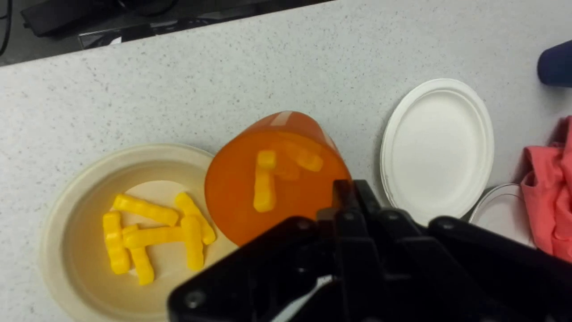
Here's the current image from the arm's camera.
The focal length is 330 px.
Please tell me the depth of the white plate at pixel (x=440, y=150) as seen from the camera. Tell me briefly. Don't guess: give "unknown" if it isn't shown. Approximately 42.0 cm.
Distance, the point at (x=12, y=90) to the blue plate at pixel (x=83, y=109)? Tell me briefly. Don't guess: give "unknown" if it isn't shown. unknown
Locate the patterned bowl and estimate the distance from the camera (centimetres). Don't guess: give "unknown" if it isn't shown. unknown
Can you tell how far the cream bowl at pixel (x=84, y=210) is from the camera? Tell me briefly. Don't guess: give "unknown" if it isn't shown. It's about 24.5 cm away.
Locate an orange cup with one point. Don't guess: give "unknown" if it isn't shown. (x=290, y=197)
